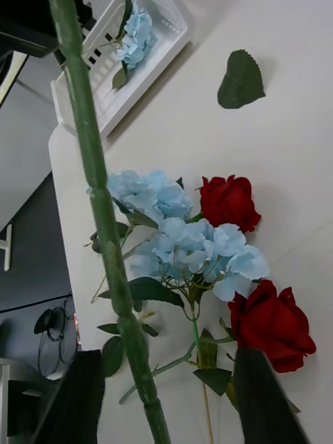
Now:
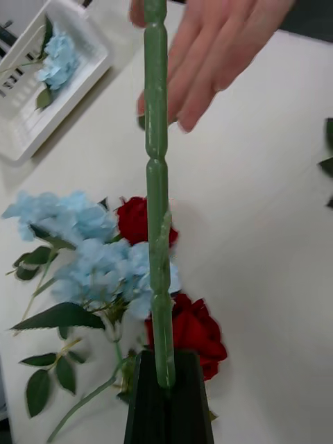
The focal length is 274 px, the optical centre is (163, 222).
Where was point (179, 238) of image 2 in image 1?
[261, 222]
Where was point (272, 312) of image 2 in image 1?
out of view
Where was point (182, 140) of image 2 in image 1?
[268, 117]
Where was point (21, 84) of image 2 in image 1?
[99, 65]
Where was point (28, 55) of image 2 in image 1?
[106, 35]
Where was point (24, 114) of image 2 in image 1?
[101, 95]
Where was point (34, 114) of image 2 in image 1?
[109, 94]
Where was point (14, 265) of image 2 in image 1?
[91, 238]
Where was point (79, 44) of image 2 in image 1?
[156, 20]
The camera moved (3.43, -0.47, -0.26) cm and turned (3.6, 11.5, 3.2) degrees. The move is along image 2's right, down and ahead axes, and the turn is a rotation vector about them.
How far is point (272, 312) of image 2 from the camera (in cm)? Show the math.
Same point in image 1: out of view, so can't triangulate
Depth by eye ≈ 28.9 cm
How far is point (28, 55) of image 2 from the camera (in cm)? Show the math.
Same point in image 1: (106, 35)
Lens distortion: too large to triangulate
Depth by eye ≈ 72.4 cm
